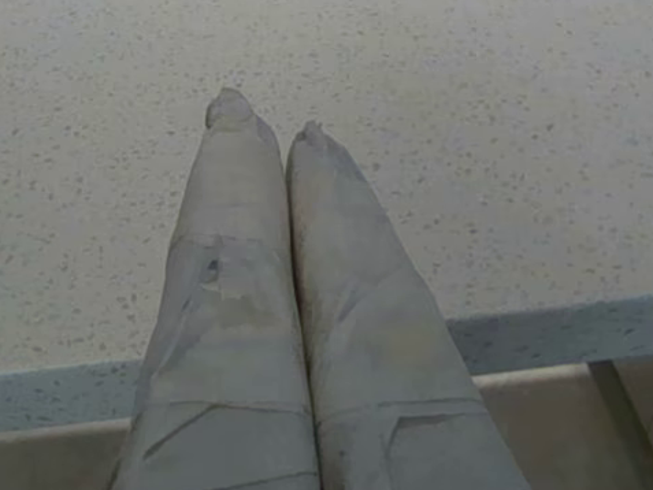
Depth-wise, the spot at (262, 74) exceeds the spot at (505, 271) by eight centimetres.
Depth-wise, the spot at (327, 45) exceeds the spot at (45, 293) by ten centimetres.
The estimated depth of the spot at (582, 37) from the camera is forty-four centimetres.
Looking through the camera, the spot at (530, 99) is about forty-two centimetres away.
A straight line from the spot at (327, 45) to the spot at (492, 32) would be eight centimetres long.
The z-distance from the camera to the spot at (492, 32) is forty-five centimetres.
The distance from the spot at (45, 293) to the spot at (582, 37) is twenty-eight centimetres.
